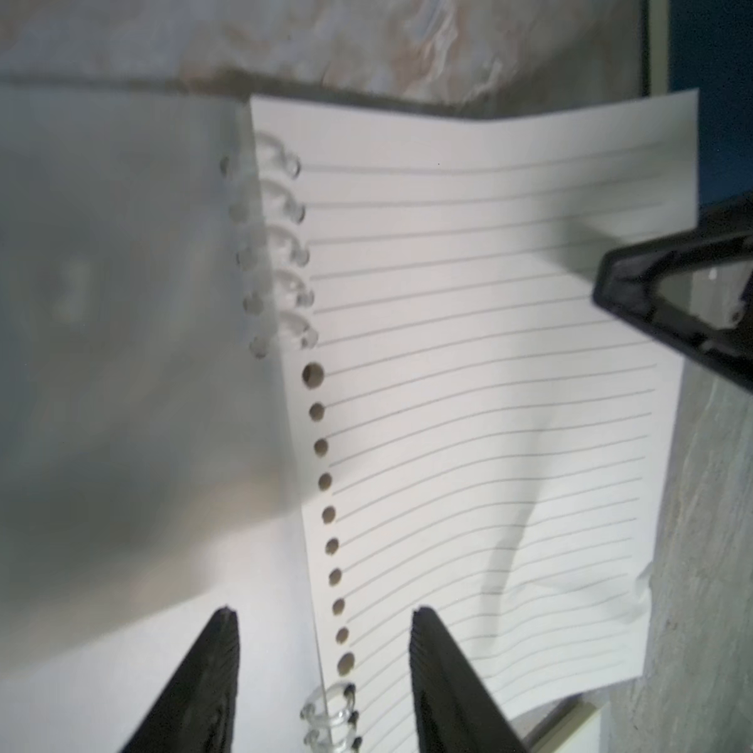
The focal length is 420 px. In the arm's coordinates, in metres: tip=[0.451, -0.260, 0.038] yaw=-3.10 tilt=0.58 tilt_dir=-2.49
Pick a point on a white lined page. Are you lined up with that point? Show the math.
White lined page: pixel (496, 427)
Going straight down, the gripper lands at: (272, 552)
Error right in the image ≈ 0.086 m
Error up in the image ≈ 0.025 m
Image right, in the arm's axes = (cos(yaw), sin(yaw)) = (cos(-3.10), sin(-3.10)) = (-0.999, -0.042)
Image up, in the arm's axes = (-sin(yaw), cos(yaw)) = (0.042, -0.999)
Move = error right × image right + error up × image up = 0.086 × (-0.999, -0.042) + 0.025 × (0.042, -0.999) = (-0.085, -0.029) m
New position = tip + move = (0.451, -0.260) + (-0.085, -0.029) = (0.366, -0.289) m
Length of the move = √((-0.085)² + (-0.029)²) = 0.090 m
Lined up (within 0.02 m)? 0.090 ≥ 0.02, so no
